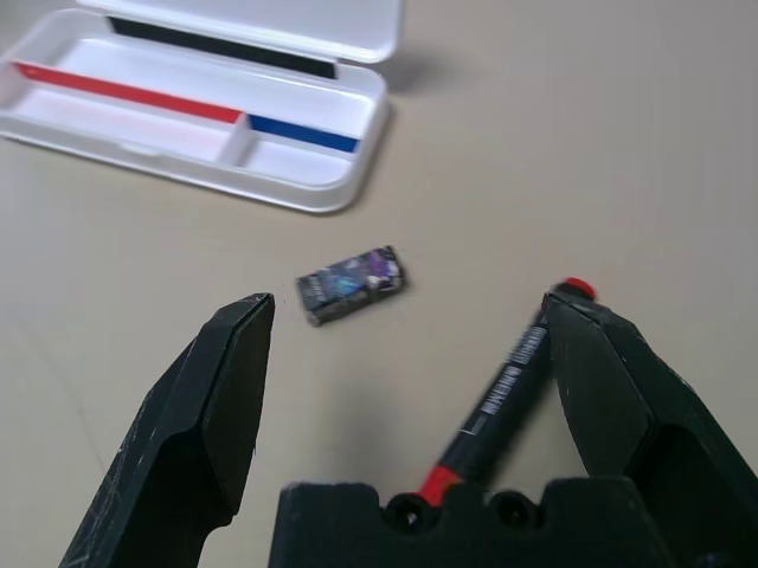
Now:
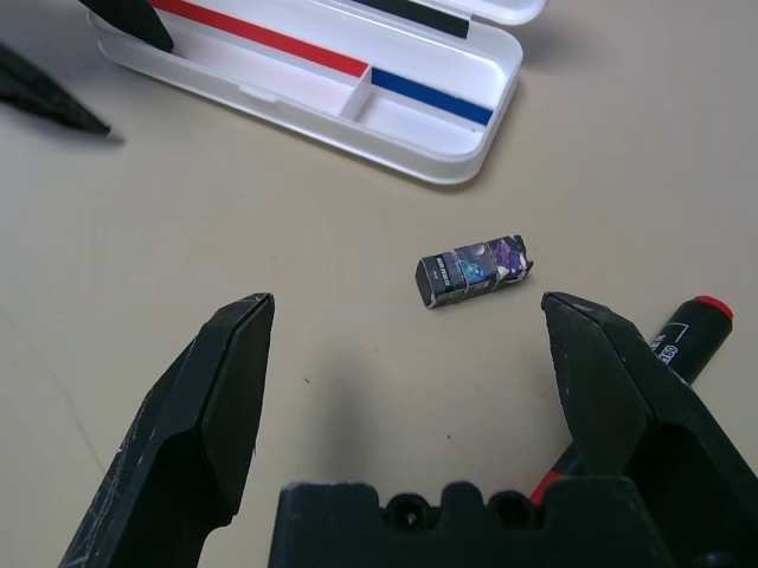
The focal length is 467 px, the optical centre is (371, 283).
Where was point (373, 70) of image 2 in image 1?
[250, 117]
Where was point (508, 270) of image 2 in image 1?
[380, 278]
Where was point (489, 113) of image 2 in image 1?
[358, 142]
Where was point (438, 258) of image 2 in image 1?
[312, 276]
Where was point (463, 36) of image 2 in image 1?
[332, 76]
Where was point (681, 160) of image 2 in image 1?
[539, 163]
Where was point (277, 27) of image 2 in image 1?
[157, 87]
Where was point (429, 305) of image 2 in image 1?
[314, 323]
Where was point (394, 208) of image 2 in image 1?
[276, 238]
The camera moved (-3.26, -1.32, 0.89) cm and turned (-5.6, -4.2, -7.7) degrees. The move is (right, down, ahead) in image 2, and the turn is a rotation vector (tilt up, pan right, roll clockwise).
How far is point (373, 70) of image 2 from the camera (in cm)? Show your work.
In image 1: (250, 117)
Lens distortion: small
Without the rotation = (250, 117) rotated by (5.6, 4.2, 7.7) degrees = (308, 53)
Disparity in x = 308 - 373 = -65 px
Pixels from centre = 308 - 371 = -63 px
Depth = (focal length * move right - pixels from centre * move ahead) / disparity = (467 * (-3.26) - (-63) * 0.89) / (-65) = (-1522.42 - (-56.07)) / (-65) = -1466.35 / (-65) = 22.6 cm
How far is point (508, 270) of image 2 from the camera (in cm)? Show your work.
In image 1: (380, 278)
Lens distortion: small
Without the rotation = (380, 278) rotated by (5.6, 4.2, 7.7) degrees = (418, 236)
Disparity in x = 418 - 508 = -90 px
Pixels from centre = 418 - 371 = 47 px
Depth = (focal length * move right - pixels from centre * move ahead) / disparity = (467 * (-3.26) - 47 * 0.89) / (-90) = (-1522.42 - 41.83) / (-90) = -1564.25 / (-90) = 17.4 cm
